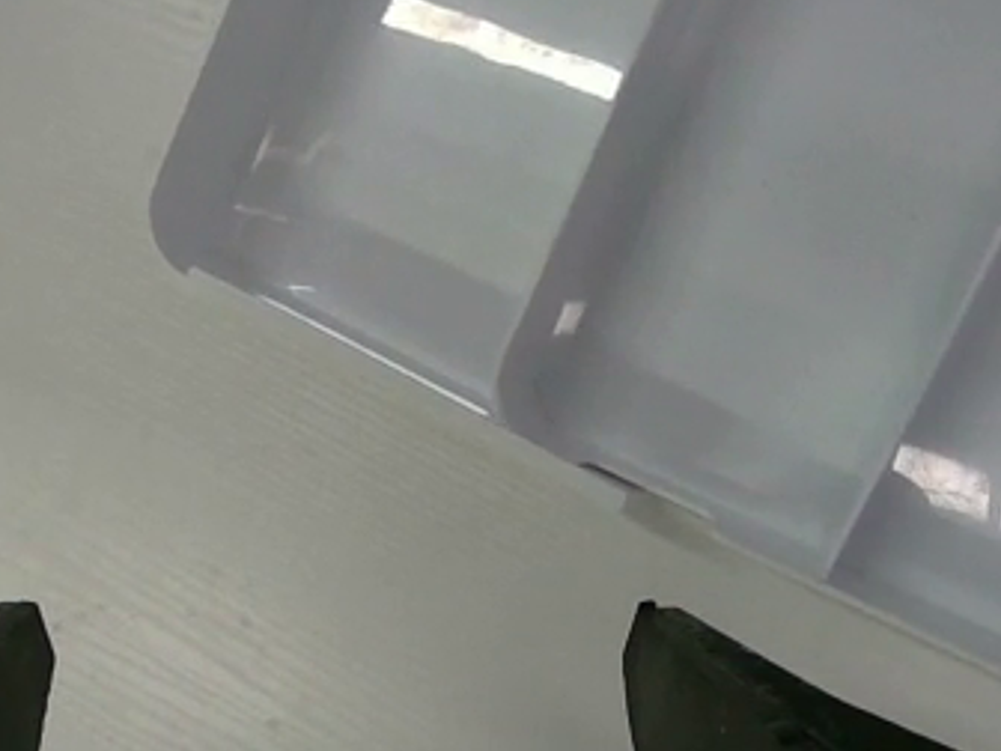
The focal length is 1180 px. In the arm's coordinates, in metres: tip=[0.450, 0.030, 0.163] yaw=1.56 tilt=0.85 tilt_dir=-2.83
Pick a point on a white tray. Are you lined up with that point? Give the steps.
White tray: pixel (817, 144)
Going straight down, the gripper lands at: (555, 512)
Offset right in the picture ~ 0.061 m
Offset up in the picture ~ 0.086 m
Picture right, in the arm's axes = (cos(yaw), sin(yaw)) = (cos(1.56), sin(1.56)) = (0.011, 1.000)
Picture up, in the arm's axes = (-sin(yaw), cos(yaw)) = (-1.000, 0.011)
Move = offset right * picture right + offset up * picture up = 0.061 * (0.011, 1.000) + 0.086 * (-1.000, 0.011) = (-0.085, 0.062) m
New position = tip + move = (0.450, 0.030) + (-0.085, 0.062) = (0.365, 0.092) m
Distance to move = sqrt((-0.085)**2 + 0.062**2) = 0.105 m
Lined up (within 0.02 m)? 0.105 >= 0.02, so no
